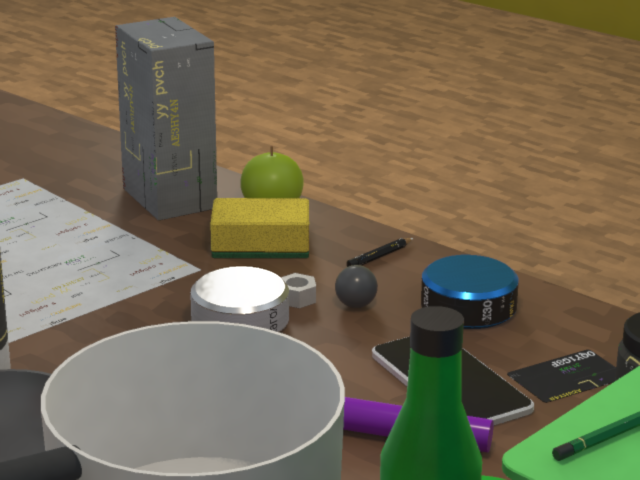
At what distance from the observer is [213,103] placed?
155.3 centimetres

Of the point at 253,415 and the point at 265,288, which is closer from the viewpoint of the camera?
the point at 253,415

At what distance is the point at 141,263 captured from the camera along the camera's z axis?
1.485 meters

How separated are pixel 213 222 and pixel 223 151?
6.496 feet

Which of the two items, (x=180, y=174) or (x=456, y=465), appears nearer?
(x=456, y=465)

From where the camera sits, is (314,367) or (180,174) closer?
(314,367)

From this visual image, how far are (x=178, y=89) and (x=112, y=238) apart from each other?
158 millimetres

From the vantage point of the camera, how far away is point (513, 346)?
1343 mm

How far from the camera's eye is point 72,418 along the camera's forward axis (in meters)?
1.097

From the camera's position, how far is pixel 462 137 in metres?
3.537

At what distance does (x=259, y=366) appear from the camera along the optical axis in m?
1.137

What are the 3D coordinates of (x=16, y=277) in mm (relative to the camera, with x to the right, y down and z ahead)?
(-279, 35, 1456)

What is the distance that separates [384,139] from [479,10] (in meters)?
1.043

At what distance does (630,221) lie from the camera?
312.7 cm

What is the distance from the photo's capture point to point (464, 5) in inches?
176.07

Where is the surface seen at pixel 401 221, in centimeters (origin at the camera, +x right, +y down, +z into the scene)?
(16.1, -3.6, 312.0)

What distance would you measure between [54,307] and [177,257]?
5.71 inches
